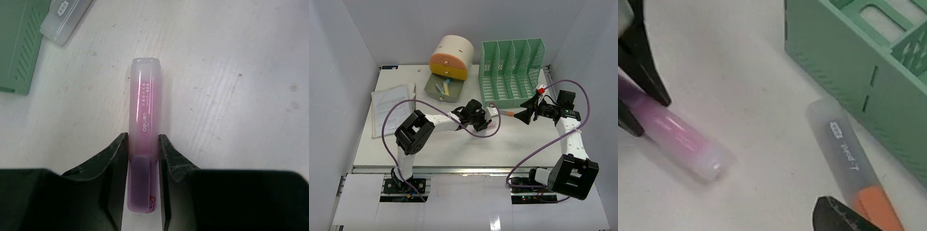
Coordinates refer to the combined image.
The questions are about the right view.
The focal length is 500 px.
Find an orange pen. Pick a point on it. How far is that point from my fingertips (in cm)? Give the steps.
Where the fingertips would meet: at (695, 209), depth ≈ 14.9 cm
Orange pen: at (856, 174), depth ≈ 32.7 cm
Forward = object depth − fingertip depth = 32.7 − 14.9 = 17.8 cm
Right of the fingertips ≈ 9.8 cm
Down from the fingertips ≈ -0.3 cm
Distance = √(forward² + right² + down²) = √(17.8² + 9.8² + (-0.3)²) = 20.3 cm
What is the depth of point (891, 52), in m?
0.28
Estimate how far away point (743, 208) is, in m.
0.34
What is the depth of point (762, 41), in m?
0.39
